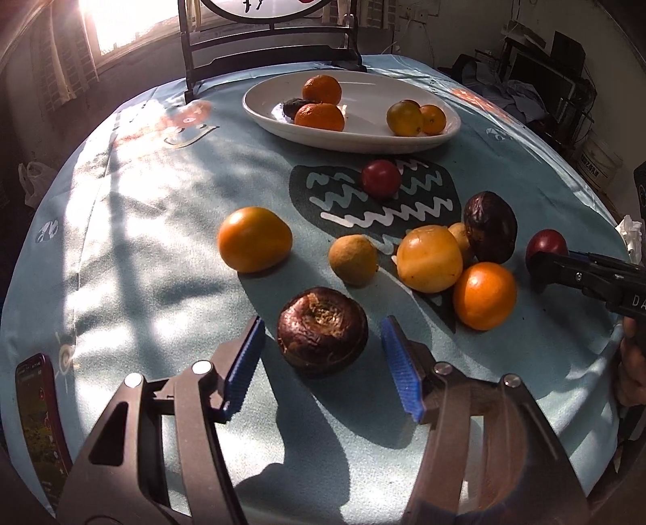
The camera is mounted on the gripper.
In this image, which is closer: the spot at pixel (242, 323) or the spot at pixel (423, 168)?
The spot at pixel (242, 323).

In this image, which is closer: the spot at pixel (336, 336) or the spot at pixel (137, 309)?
The spot at pixel (336, 336).

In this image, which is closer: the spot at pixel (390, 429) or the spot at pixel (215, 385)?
The spot at pixel (215, 385).

